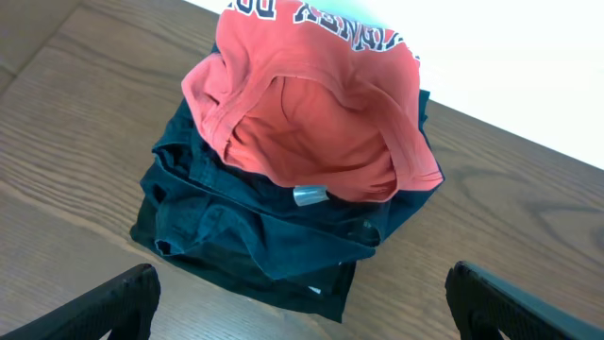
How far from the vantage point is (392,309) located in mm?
364

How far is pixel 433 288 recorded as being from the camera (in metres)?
0.375

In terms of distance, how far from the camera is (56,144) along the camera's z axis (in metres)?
0.389

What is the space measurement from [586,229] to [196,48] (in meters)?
0.603

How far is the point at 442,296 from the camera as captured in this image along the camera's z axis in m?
0.373

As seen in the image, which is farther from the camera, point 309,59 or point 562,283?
point 562,283

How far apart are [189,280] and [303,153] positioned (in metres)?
0.209

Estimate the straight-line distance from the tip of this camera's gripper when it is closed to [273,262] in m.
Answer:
0.182

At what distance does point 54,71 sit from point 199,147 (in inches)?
12.40

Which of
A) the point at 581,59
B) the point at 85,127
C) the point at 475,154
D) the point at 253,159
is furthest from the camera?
the point at 475,154

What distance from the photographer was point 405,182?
0.285 m

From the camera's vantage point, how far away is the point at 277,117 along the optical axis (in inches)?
11.16

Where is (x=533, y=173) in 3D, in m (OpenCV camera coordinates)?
(0.328, 0.004, 0.433)

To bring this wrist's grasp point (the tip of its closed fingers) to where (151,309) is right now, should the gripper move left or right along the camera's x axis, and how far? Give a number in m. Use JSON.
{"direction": "left", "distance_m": 0.045}

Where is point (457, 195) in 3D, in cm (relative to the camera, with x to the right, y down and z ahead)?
(20.8, 3.5, 41.4)

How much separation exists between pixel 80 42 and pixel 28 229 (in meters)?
0.268

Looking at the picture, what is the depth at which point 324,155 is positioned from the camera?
0.926ft

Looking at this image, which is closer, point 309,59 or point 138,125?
point 309,59

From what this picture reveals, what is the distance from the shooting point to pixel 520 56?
33.5 cm

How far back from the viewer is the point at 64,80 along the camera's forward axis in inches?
16.41

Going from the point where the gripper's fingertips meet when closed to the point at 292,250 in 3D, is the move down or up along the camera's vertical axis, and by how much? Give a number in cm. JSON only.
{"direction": "down", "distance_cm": 3.9}

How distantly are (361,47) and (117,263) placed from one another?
0.362 m

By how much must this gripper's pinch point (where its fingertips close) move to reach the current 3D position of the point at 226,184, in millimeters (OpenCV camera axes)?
(-66, -21, 169)

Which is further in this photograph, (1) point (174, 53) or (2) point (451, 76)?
(1) point (174, 53)

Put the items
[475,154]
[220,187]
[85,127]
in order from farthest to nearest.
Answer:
[475,154], [85,127], [220,187]

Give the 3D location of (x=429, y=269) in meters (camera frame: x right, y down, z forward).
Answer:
(0.157, 0.124, 0.381)

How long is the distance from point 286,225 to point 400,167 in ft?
0.384
